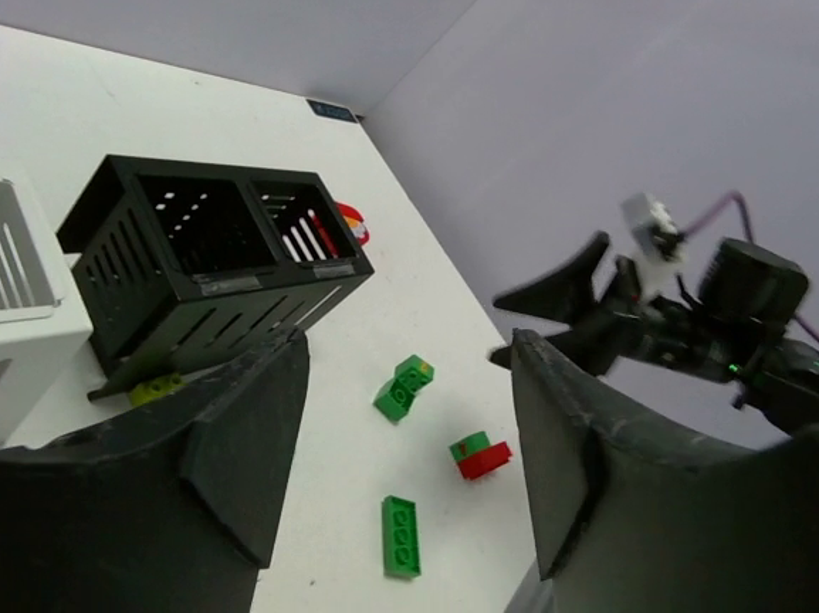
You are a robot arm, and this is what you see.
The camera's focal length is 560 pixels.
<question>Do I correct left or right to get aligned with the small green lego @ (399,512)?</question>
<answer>left</answer>
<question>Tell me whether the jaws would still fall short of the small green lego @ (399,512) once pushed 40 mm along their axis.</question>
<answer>yes</answer>
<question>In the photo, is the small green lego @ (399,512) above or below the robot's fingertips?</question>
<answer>below</answer>
